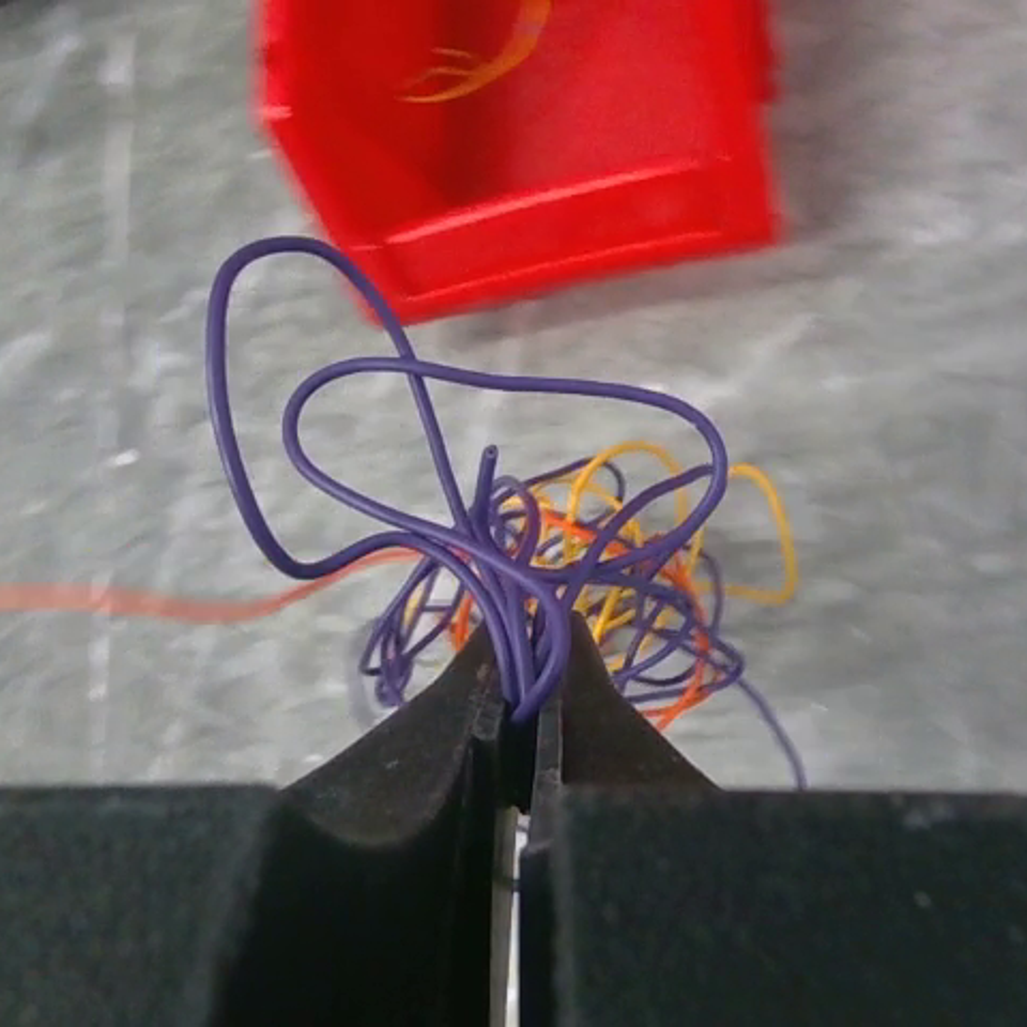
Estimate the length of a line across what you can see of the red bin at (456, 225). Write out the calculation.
Real size ≈ 12.1 cm
Opposite edges: (283, 160), (767, 160)
Apparent size = 767 − 283 = 484 px
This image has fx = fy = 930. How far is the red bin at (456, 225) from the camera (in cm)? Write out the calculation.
Depth = focal length × real size ÷ apparent size = 930 × 12.1 ÷ 484 = 23.2 cm
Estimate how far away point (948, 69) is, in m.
0.248
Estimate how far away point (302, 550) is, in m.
0.305
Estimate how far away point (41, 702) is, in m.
0.339
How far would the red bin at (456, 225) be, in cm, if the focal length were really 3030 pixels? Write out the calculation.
Depth = focal length × real size ÷ apparent size = 3030 × 12.1 ÷ 484 = 75.8 cm
